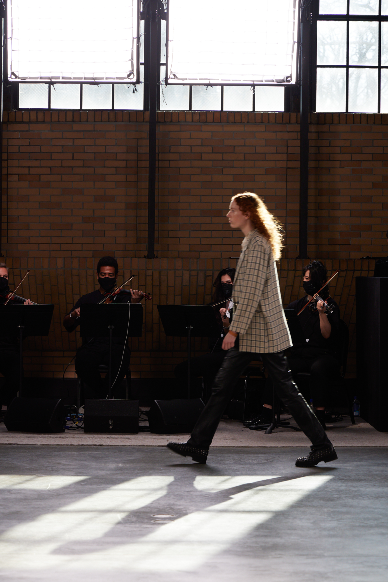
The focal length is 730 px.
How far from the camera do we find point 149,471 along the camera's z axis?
184 inches

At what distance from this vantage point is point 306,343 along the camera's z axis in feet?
22.4

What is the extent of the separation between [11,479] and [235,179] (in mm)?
4944

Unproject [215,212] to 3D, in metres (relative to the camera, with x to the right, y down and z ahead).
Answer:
(0.25, -0.91, 8.43)

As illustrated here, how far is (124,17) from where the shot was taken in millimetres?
8162

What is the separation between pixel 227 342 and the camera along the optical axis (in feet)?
15.0

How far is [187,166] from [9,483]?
4.95 meters

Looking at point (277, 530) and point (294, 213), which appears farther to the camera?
point (294, 213)

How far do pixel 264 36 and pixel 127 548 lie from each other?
6.52m

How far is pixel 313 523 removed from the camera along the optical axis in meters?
3.53

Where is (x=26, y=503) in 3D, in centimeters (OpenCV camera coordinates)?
(-87, 111, 385)

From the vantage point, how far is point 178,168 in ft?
27.7

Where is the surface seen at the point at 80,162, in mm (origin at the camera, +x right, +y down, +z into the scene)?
(-1302, -1474, 8429)

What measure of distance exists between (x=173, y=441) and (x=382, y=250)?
3.86 meters

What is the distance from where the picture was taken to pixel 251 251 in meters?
4.68

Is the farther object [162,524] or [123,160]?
[123,160]

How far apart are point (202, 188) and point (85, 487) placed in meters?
4.86

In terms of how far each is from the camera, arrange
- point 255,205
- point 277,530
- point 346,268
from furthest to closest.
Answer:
1. point 346,268
2. point 255,205
3. point 277,530

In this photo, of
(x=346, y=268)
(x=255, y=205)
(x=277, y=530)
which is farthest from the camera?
(x=346, y=268)

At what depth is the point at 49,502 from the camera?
12.8 ft

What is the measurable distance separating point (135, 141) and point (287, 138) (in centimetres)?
174

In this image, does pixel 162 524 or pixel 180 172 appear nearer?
pixel 162 524

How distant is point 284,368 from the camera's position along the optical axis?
474 centimetres
